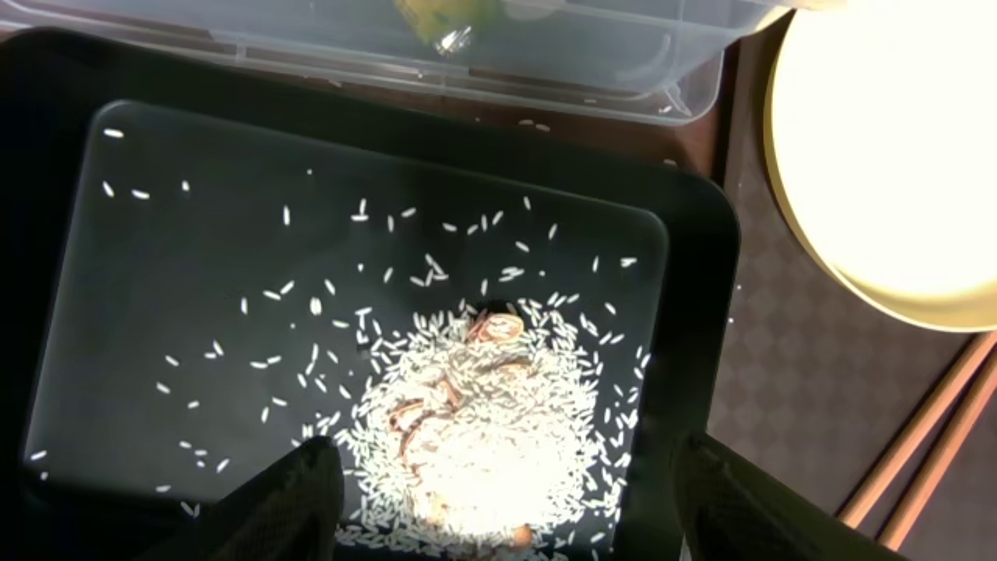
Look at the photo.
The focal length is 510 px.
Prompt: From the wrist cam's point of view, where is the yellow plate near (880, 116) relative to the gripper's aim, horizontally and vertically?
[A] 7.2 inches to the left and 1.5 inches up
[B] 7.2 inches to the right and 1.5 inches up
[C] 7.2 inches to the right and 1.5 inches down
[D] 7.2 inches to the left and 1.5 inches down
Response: B

